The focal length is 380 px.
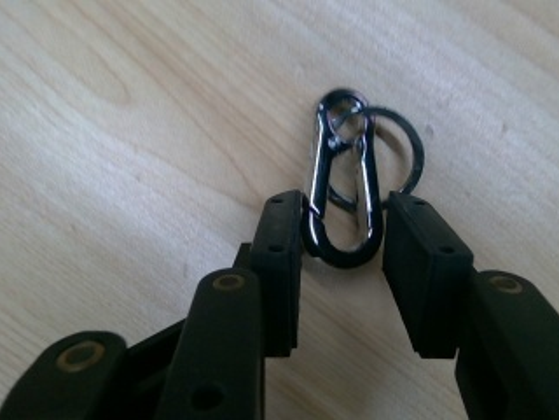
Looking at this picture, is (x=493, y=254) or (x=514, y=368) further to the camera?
(x=493, y=254)

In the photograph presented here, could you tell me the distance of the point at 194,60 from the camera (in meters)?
0.111

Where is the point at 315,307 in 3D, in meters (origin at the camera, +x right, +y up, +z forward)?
(0.011, -0.029, 0.115)

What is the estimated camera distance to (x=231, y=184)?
114mm

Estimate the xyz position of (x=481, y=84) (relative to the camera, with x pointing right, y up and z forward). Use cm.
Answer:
(5.9, 3.7, 10.6)

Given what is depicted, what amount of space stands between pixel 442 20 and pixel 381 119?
34 mm

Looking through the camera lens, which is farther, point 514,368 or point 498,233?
point 498,233

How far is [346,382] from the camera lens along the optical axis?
11.6 centimetres

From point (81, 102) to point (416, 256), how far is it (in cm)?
10.2

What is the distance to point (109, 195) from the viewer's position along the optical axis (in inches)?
4.56

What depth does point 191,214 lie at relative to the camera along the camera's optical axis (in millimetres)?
115

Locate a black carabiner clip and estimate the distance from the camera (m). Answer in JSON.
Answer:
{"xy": [345, 175], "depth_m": 0.098}

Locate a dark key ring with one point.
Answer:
(397, 144)

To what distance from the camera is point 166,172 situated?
11.4 centimetres

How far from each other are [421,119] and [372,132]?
0.023 m

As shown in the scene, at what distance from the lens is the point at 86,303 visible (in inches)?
4.66

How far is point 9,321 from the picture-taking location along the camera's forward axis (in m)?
0.120
